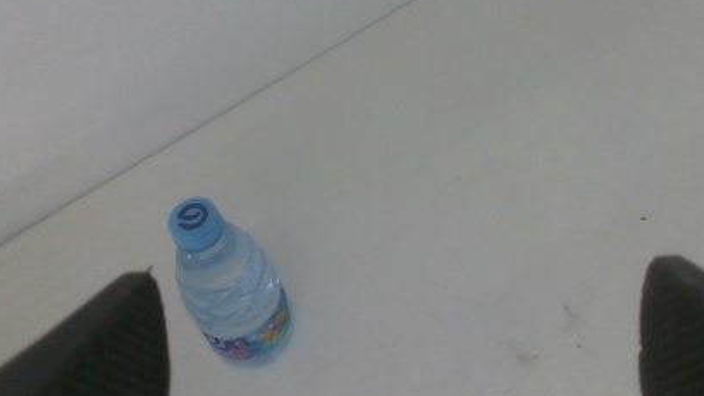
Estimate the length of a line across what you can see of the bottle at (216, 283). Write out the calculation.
Physical size ≈ 6.2 cm
Endpoints: (184, 302), (266, 255)
Apparent size = √((266 − 184)² + (302 − 255)²) = 95 px
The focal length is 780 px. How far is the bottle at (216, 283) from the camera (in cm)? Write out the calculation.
Depth = focal length × physical size ÷ apparent size = 780 × 6.2 ÷ 95 = 50.9 cm
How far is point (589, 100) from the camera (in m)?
0.705
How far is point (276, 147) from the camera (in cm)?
72.5
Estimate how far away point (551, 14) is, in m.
0.781
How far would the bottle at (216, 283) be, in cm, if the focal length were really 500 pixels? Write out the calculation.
Depth = focal length × physical size ÷ apparent size = 500 × 6.2 ÷ 95 = 32.6 cm
